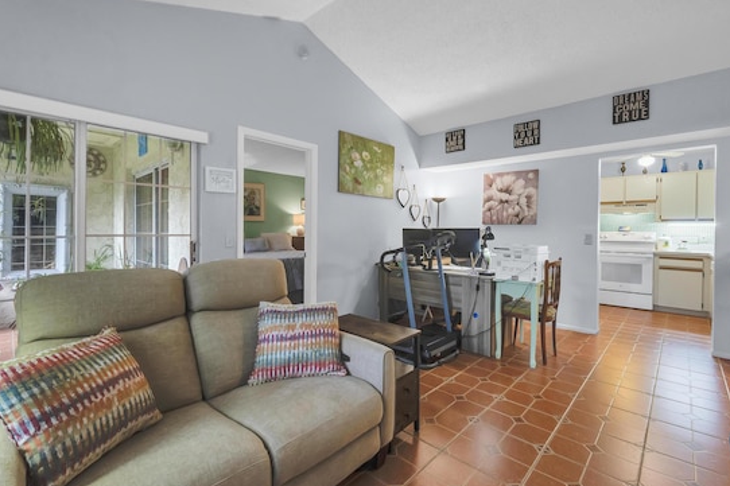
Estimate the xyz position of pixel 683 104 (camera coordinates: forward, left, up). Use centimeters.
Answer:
(307, -282, 123)

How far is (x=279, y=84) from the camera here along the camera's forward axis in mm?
3149

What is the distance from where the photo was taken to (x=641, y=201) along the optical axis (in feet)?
17.5

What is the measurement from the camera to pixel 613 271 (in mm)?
5427

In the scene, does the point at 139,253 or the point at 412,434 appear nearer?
the point at 412,434

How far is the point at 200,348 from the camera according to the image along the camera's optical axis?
5.64 ft

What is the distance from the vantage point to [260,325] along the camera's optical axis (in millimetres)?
1849

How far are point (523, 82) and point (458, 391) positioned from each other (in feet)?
9.93

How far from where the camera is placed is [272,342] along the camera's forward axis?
5.92ft

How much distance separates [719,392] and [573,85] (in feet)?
9.39

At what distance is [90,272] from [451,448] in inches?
80.6

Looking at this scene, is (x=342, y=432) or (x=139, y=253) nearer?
(x=342, y=432)

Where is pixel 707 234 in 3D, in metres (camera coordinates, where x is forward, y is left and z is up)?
(5.21, -5.10, 0.13)

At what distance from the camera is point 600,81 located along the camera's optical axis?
130 inches

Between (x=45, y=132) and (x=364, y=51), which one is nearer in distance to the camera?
(x=45, y=132)

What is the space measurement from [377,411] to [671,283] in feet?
17.9

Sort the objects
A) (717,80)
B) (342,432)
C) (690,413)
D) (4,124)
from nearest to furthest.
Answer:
(342,432) < (4,124) < (690,413) < (717,80)

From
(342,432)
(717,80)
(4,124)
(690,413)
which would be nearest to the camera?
(342,432)

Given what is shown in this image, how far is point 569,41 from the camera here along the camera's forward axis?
9.47ft

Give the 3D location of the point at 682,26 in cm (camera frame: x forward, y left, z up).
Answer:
(261, -240, 165)

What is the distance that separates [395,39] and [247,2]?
4.34 ft

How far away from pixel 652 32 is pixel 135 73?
3.89 m

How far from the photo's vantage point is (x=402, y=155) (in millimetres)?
4557
